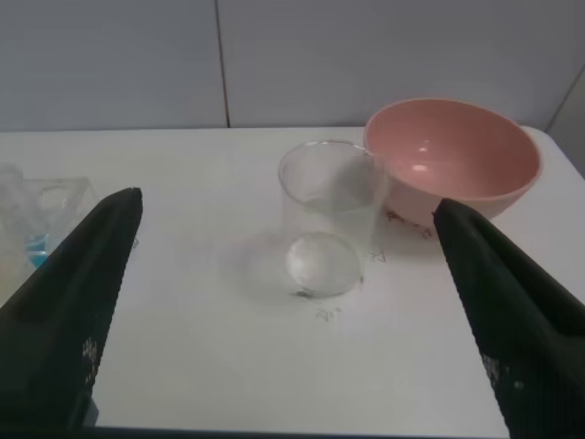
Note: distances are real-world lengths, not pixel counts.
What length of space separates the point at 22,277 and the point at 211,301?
0.174 m

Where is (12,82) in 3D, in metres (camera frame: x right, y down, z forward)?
(-0.336, -0.166, 0.444)

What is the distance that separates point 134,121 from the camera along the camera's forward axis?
1.610 ft

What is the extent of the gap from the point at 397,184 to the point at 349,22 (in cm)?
19.1

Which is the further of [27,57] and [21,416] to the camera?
[27,57]

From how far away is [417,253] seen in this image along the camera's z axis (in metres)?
0.375

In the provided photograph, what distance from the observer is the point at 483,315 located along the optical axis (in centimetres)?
9.9

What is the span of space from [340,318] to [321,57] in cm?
28.4

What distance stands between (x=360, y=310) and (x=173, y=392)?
159 millimetres

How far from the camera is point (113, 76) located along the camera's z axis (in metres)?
0.446

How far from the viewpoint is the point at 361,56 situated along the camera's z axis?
444 mm

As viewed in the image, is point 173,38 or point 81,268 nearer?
point 81,268

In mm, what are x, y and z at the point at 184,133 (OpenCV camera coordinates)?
(-134, -107, 482)

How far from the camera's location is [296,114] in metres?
0.494

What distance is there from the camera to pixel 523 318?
85mm

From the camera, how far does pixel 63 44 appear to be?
41.5 centimetres
